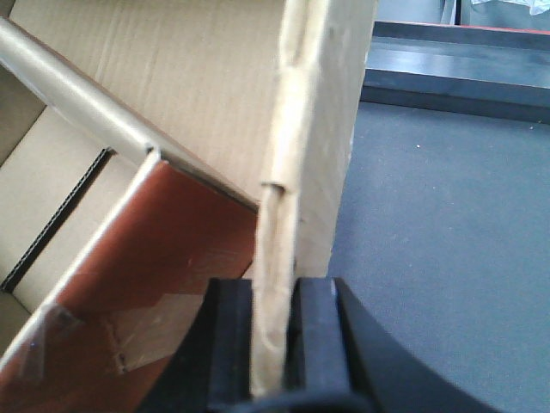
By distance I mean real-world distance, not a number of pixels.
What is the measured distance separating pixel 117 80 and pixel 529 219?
0.663 metres

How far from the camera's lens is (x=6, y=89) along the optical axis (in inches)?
13.18

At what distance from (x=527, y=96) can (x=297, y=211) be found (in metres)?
0.777

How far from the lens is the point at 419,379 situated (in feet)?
0.228

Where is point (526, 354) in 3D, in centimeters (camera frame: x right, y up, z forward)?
(28.9, -18.6, 49.5)

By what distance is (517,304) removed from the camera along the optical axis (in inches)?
20.77

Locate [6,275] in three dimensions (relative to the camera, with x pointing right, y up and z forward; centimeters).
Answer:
(-19.4, -5.9, 31.0)

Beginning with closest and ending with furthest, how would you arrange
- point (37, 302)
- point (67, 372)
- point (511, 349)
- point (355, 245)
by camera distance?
point (67, 372) < point (37, 302) < point (511, 349) < point (355, 245)

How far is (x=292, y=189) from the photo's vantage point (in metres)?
0.087

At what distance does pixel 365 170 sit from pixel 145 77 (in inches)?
18.57

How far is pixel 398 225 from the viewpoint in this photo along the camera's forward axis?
24.22 inches

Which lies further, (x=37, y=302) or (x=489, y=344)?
(x=489, y=344)

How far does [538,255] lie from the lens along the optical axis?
60.4 cm

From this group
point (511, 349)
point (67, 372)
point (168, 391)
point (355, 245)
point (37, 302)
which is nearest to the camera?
point (168, 391)

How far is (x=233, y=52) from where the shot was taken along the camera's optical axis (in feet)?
0.960

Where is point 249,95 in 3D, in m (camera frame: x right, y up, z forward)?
(-0.017, 0.065, 0.282)

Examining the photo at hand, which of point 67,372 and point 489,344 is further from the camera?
point 489,344

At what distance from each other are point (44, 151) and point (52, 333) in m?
0.266

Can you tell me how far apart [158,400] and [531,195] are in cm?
80.4

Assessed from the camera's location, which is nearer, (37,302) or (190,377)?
(190,377)

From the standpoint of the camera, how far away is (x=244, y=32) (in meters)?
0.292

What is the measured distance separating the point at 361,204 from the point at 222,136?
547mm

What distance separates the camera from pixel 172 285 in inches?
5.79
